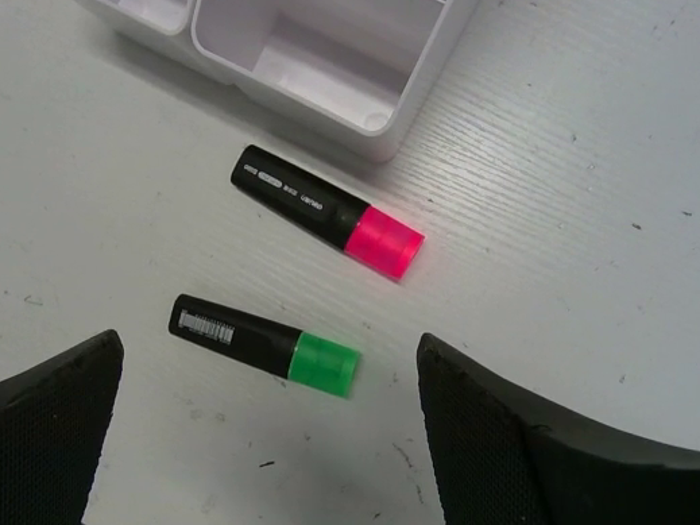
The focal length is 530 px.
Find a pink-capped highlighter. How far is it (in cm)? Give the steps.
Position in the image: (321, 208)
Opposite edges: (239, 159), (411, 260)
Apparent size = sqrt((411 - 239)^2 + (260 - 159)^2) = 199 px
Real size ≈ 10.4 cm
Distance = focal length * real size / apparent size = 530 * 10.4 / 199 = 27.7 cm
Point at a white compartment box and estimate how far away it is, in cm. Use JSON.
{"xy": [339, 41], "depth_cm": 27.1}
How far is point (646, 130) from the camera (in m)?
0.247
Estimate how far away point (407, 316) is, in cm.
27.5
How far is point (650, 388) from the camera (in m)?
0.252
